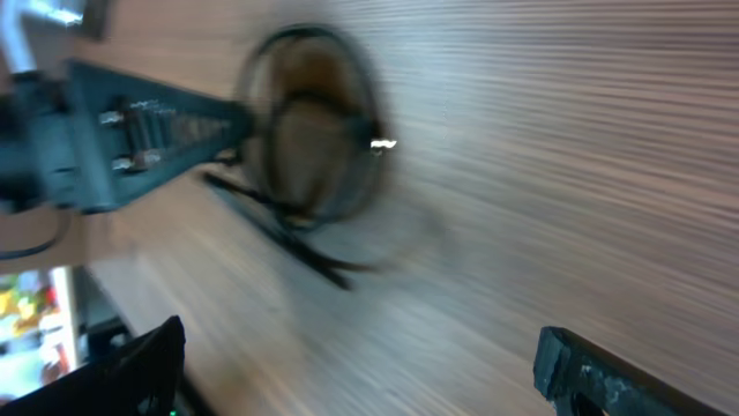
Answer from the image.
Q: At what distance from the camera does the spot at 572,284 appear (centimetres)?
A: About 15.2 cm.
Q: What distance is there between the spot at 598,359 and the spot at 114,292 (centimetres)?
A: About 78.5 cm.
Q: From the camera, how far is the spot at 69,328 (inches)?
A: About 72.8 in.
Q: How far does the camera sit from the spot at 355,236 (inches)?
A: About 9.1 in.
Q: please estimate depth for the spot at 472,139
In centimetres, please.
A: About 17.2 cm.
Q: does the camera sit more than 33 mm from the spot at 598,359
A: Yes.
